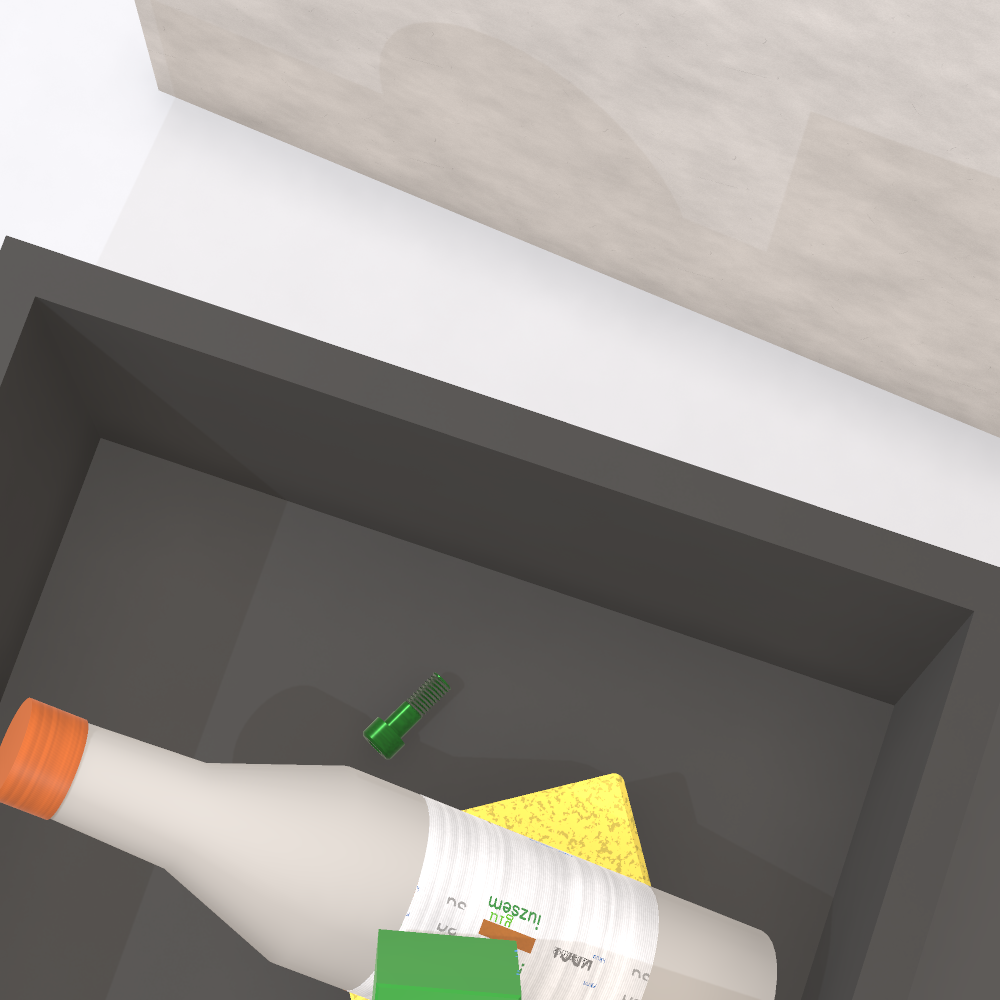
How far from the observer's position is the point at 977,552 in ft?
5.984

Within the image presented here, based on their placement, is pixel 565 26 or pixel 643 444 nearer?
pixel 565 26

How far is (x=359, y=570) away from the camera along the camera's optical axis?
41.46 inches

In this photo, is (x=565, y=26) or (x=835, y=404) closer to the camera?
(x=565, y=26)

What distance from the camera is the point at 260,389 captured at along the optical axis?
0.916 m

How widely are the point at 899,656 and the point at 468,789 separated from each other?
153 mm

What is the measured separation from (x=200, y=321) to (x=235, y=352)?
0.043 feet

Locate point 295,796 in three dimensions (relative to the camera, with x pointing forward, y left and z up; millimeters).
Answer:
(910, 57, -83)

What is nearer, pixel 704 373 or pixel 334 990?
pixel 334 990

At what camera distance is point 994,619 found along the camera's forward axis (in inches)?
34.73

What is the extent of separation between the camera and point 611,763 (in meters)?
1.041

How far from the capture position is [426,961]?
87.3cm

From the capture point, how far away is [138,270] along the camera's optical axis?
185.4cm

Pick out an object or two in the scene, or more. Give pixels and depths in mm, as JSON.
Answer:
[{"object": "bolt", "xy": [404, 717], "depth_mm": 1033}]

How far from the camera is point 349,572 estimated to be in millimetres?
1053

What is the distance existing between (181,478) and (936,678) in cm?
27.0

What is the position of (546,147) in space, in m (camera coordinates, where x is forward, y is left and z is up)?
(1.686, -0.024, 0.183)

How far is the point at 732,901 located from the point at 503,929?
13.6 cm
